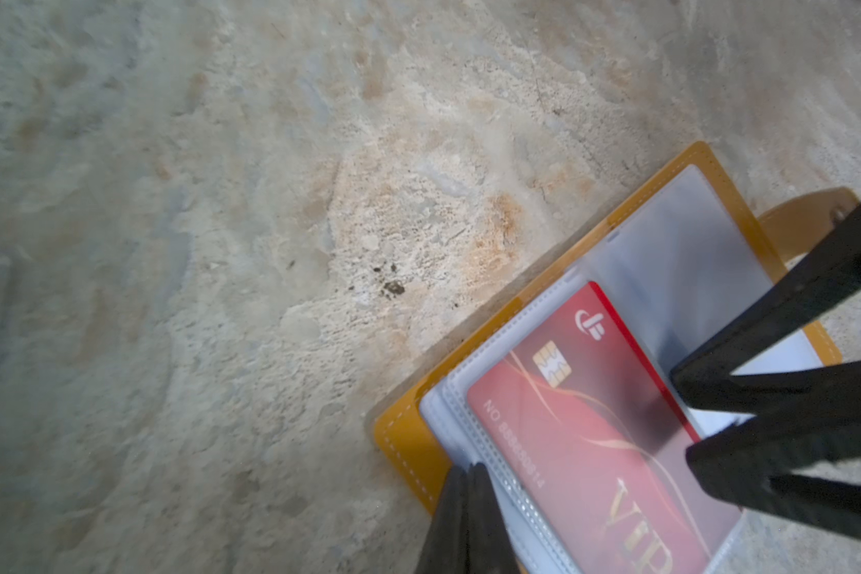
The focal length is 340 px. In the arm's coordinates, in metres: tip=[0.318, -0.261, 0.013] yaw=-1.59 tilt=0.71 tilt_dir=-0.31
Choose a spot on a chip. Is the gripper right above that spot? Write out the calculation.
Chip: pixel (552, 365)
Going straight down, the gripper lands at: (455, 476)
Error right in the image: about 0.026 m
Error up in the image: about 0.030 m
Image right, in the arm's axes = (cos(yaw), sin(yaw)) = (cos(-1.59), sin(-1.59)) = (-0.019, -1.000)
Image up, in the arm's axes = (-sin(yaw), cos(yaw)) = (1.000, -0.019)
Move = error right * image right + error up * image up = 0.026 * (-0.019, -1.000) + 0.030 * (1.000, -0.019) = (0.030, -0.027) m
New position = tip + move = (0.318, -0.261) + (0.030, -0.027) = (0.348, -0.288) m
Distance to move = sqrt(0.030^2 + (-0.027)^2) = 0.040 m
Lined up (within 0.02 m)? 0.040 >= 0.02, so no
